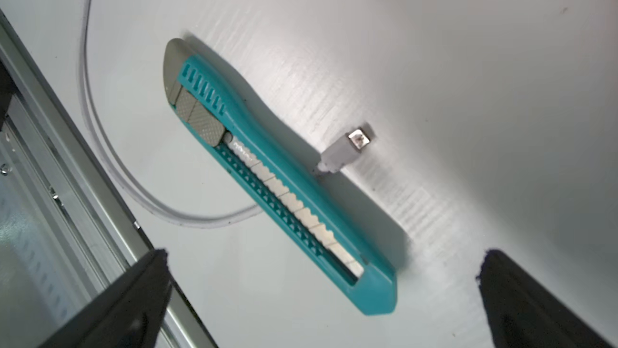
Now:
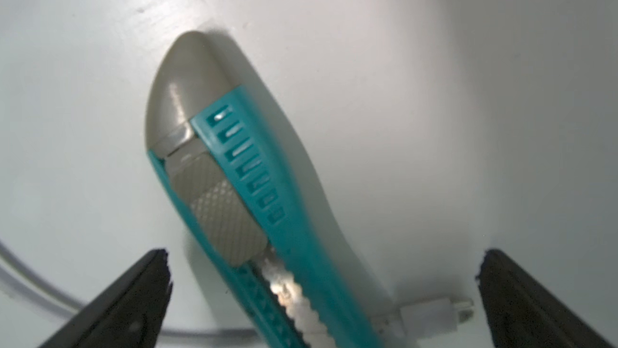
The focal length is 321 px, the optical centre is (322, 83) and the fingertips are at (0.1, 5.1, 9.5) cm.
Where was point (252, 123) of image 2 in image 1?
[202, 68]
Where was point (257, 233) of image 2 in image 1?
[219, 125]
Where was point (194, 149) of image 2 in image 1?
[183, 93]
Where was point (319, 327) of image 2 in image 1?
[270, 174]
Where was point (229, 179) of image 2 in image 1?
[198, 100]
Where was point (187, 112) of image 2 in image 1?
[175, 75]
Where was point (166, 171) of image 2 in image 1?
[176, 109]
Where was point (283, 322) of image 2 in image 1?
[249, 175]
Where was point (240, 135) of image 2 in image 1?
[197, 76]
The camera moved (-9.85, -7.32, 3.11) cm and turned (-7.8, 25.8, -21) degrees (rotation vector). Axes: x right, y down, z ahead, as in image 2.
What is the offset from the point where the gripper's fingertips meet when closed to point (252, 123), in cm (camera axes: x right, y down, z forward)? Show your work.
Same point in image 1: (202, 68)
Lens distortion: small
Without the rotation = (202, 68) rotated by (7.8, -25.8, 21) degrees = (13, -81)
Disparity in x = 13 − 252 = -239 px
Pixels from centre = 13 − 322 = -309 px
Depth = (focal length × move right − pixels from centre × move ahead) ÷ disparity = (321 × (-9.85) − (-309) × 3.11) ÷ (-239) = (-3161.85 − (-960.99)) ÷ (-239) = -2200.86 ÷ (-239) = 9.2 cm
Right of the camera = (x − centre x) × depth ÷ focal length = (252 − 322) × 9.2 ÷ 321 = -2.0 cm
Down from the camera = (y − centre y) × depth ÷ focal length = (123 − 83) × 9.2 ÷ 321 = 1.1 cm
From the fingertips = (right, down, depth) − fingertips = (-2.0, 1.1, 9.2) − (0.1, 5.1, 9.5) = (-2.1, -4.0, -0.3) cm
Between the fingers? no
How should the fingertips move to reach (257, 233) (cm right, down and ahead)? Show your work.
Same point in image 1: (219, 125)
Lens distortion: small
Without the rotation = (219, 125) rotated by (7.8, -25.8, 21) degrees = (17, 3)
Disparity in x = 17 − 257 = -240 px
Pixels from centre = 17 − 322 = -305 px
Depth = (focal length × move right − pixels from centre × move ahead) ÷ disparity = (321 × (-9.85) − (-305) × 3.11) ÷ (-240) = (-3161.85 − (-948.55)) ÷ (-240) = -2213.3 ÷ (-240) = 9.2 cm
Right of the camera ≈ -1.9 cm
Down from the camera ≈ 4.0 cm
From the fingertips = (right, down, depth) − fingertips = (-1.9, 4.0, 9.2) − (0.1, 5.1, 9.5) = (-2.0, -1.1, -0.3) cm
Between the fingers? maybe
